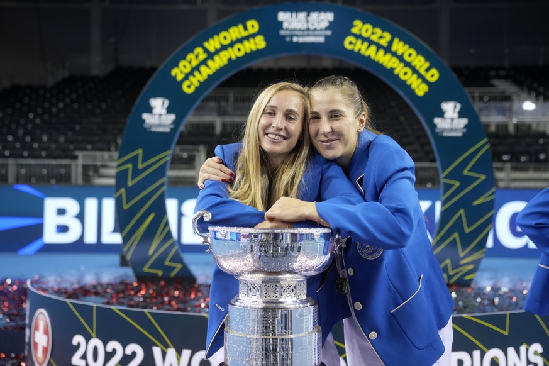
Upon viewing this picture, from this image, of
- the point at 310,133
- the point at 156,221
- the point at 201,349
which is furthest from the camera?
the point at 156,221

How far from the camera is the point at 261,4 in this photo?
15.3 metres

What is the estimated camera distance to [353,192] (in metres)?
1.78

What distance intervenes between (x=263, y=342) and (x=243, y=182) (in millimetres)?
593

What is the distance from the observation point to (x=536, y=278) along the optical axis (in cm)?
206

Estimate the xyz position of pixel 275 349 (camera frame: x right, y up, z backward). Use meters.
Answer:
(0.00, -0.42, -1.49)

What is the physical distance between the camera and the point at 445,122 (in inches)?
216

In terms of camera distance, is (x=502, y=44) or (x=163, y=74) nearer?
(x=163, y=74)

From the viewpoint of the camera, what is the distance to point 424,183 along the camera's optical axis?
30.4 ft

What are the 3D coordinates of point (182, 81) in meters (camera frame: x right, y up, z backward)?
(-0.87, 0.96, -5.60)

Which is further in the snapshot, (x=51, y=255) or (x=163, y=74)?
(x=51, y=255)

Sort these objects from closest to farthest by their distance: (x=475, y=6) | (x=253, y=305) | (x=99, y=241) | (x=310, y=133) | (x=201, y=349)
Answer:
1. (x=253, y=305)
2. (x=310, y=133)
3. (x=201, y=349)
4. (x=99, y=241)
5. (x=475, y=6)

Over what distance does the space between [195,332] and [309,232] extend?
1.51 metres

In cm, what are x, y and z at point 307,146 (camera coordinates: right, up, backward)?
(11, 12, -193)

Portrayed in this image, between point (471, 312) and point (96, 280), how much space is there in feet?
12.4

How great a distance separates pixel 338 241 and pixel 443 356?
60 cm

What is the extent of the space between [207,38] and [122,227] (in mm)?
1933

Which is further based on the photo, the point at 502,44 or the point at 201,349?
the point at 502,44

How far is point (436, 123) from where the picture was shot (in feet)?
18.0

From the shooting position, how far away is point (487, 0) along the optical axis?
51.6 ft

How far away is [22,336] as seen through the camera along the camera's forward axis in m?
3.85

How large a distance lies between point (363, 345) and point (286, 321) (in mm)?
494

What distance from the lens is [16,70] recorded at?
16.0 metres
